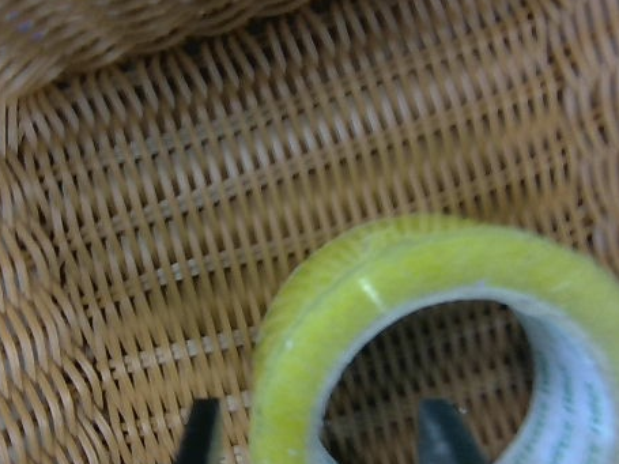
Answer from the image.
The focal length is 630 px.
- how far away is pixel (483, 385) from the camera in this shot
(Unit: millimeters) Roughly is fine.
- 221 mm
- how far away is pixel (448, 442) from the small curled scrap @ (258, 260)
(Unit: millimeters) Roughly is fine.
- I don't see a small curled scrap.
